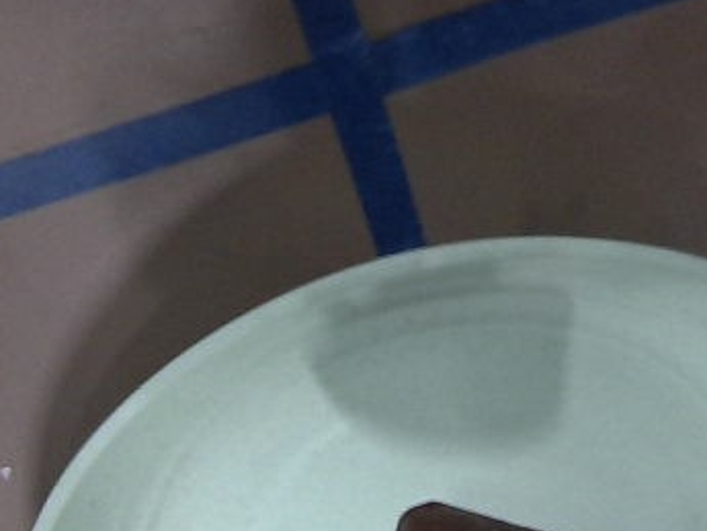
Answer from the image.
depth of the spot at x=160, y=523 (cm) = 20.8
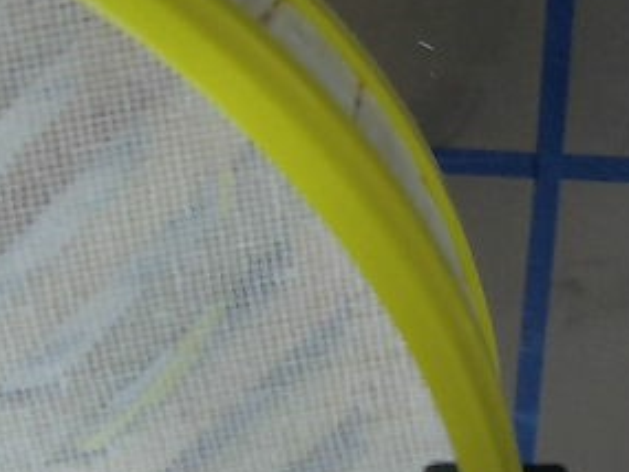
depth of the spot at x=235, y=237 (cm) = 15.4
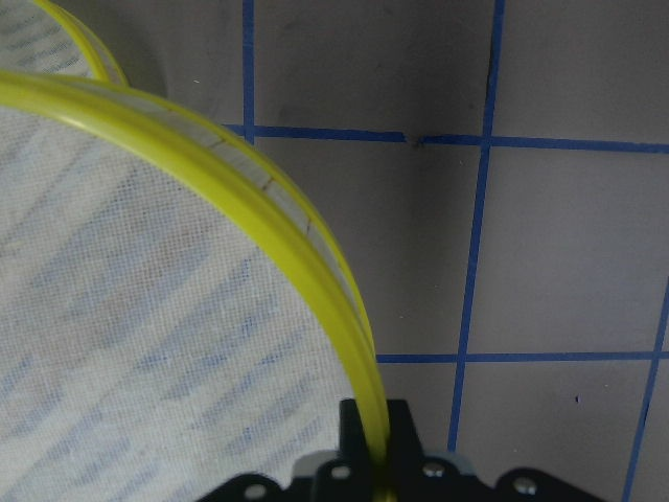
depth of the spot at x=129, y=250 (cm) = 14.4
